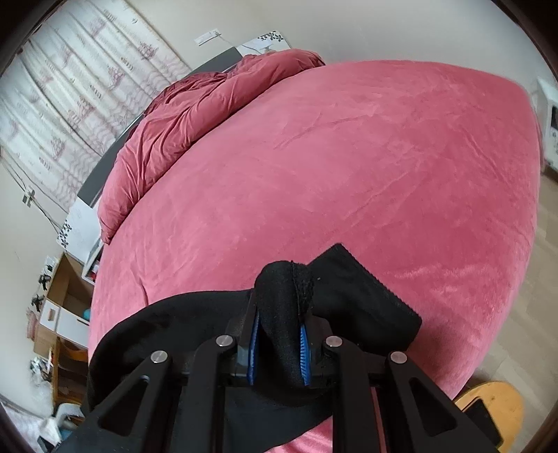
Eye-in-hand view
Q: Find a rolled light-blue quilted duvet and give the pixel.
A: I don't see a rolled light-blue quilted duvet.
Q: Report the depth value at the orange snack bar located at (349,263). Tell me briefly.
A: This photo doesn't show any orange snack bar.
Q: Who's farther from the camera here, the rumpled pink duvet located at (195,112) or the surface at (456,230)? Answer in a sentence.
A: As for the rumpled pink duvet located at (195,112) and the surface at (456,230), the farther away is the rumpled pink duvet located at (195,112).
